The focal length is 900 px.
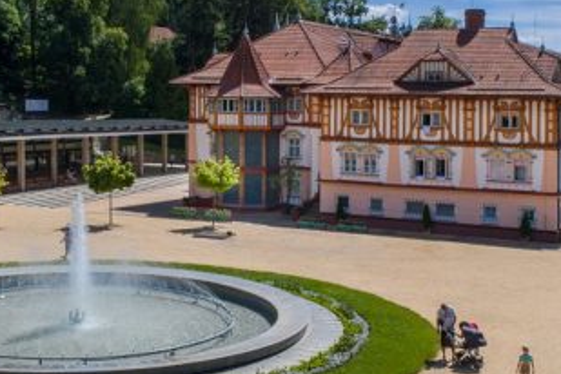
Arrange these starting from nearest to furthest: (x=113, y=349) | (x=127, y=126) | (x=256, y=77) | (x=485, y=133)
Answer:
1. (x=113, y=349)
2. (x=485, y=133)
3. (x=256, y=77)
4. (x=127, y=126)

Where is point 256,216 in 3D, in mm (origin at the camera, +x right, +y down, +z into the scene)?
(-1325, 1637, 50281)

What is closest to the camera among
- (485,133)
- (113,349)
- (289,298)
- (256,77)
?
(113,349)

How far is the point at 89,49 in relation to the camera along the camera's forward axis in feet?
256

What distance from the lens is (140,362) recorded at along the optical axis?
813 inches

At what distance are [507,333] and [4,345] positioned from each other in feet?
44.8

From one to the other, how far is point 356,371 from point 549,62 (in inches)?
1139

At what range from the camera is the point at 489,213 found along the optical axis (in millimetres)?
44886

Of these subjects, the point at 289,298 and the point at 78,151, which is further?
the point at 78,151

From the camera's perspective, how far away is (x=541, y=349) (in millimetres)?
24328

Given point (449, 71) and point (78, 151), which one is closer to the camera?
point (449, 71)

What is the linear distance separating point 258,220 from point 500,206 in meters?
12.7

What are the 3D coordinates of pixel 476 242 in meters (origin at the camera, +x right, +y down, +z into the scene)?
(9.11, 2.54, 42.71)

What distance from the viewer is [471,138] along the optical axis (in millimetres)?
44524

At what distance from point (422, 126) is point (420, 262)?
10.7 meters

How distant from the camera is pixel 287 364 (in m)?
21.8

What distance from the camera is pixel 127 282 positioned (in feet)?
99.1

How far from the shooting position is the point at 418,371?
22.2m

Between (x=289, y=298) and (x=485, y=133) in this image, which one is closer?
(x=289, y=298)

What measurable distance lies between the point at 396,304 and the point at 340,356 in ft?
23.3

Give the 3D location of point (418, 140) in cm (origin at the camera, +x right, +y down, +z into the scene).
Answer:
(698, -237, 4593)

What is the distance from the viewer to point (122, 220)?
158ft

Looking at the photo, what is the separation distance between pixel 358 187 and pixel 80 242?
891 inches
